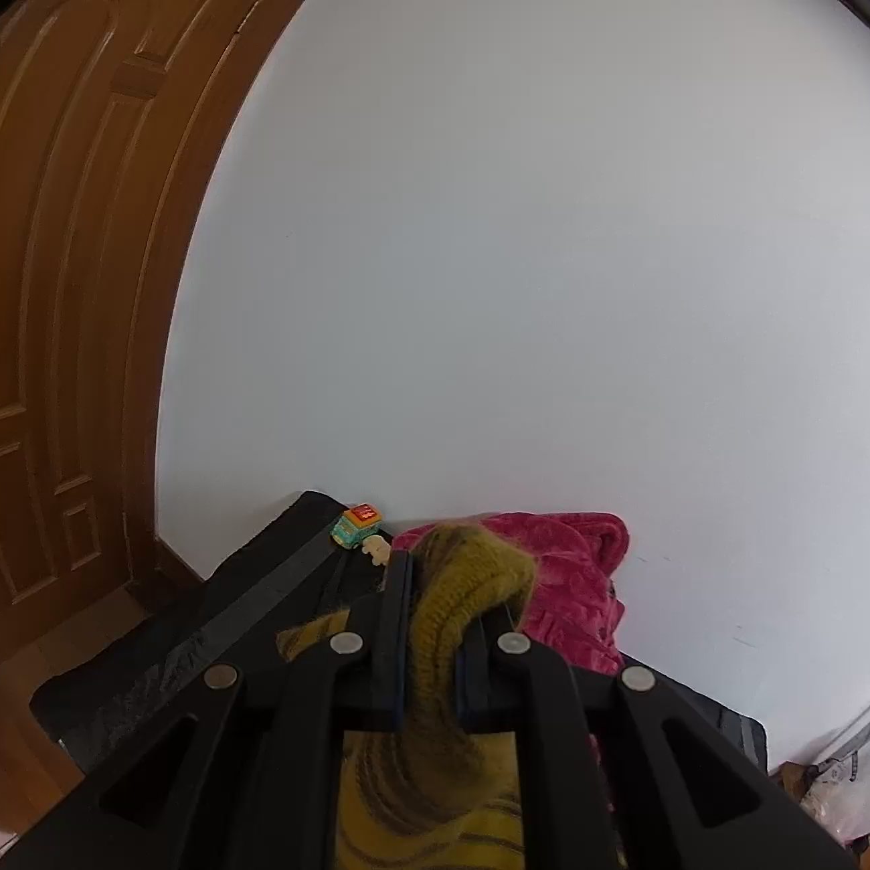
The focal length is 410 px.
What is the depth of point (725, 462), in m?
0.50
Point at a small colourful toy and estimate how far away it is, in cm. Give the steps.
Pixel: (359, 524)
Endpoints: (334, 540), (377, 510)
Size in pixels = √((377 - 334)² + (540 - 510)²) = 52 px
True size ≈ 8.9 cm
Distance = focal length · true size / size in pixels = 410 · 8.9 / 52 = 70.2 cm
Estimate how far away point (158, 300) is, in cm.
79.3
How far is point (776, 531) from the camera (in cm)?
48.5
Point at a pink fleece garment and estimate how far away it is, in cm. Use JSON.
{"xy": [574, 612], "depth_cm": 52.0}
